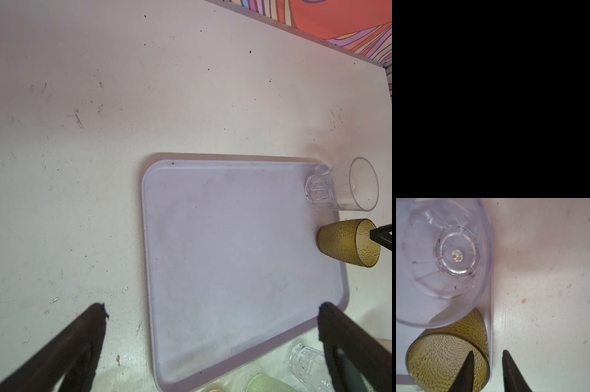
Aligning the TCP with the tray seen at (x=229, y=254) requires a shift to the right.
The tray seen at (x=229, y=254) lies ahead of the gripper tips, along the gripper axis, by 188 millimeters.
